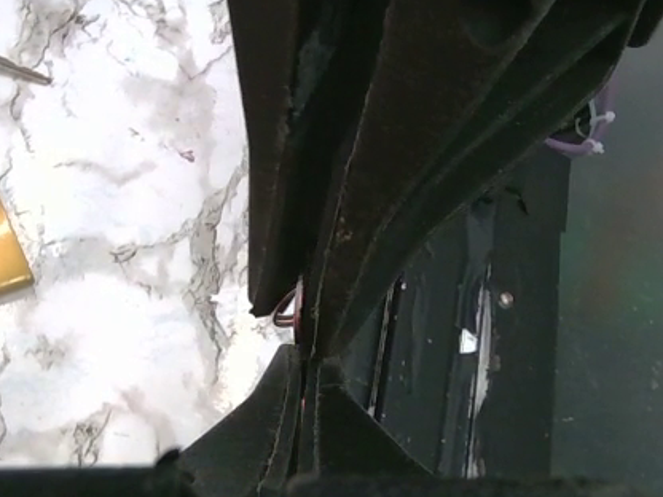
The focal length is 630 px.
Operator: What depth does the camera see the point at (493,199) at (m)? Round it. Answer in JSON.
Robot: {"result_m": 0.44}
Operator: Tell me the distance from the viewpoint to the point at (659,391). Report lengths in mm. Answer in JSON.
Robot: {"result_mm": 448}
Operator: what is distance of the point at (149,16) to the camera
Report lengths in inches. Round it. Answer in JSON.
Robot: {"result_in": 15}
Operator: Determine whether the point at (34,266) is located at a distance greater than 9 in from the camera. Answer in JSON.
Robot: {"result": true}
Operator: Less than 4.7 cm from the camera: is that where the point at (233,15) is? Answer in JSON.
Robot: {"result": false}
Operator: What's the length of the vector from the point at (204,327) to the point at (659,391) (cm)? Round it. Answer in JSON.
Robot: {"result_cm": 34}
